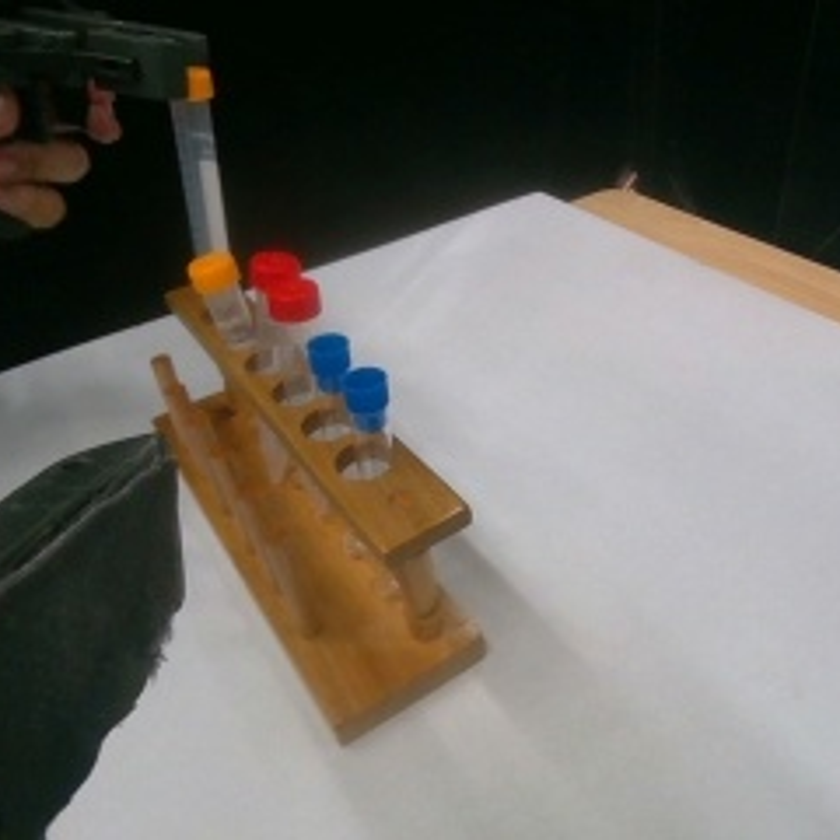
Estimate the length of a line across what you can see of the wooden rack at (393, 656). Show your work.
Actual span ≈ 17.3 cm
Edges: (241, 351), (440, 685)
Span in the image = √((440 - 241)² + (685 - 351)²) = 389 px
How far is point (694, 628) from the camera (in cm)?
31.9
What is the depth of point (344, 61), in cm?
125.8
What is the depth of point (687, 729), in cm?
28.3
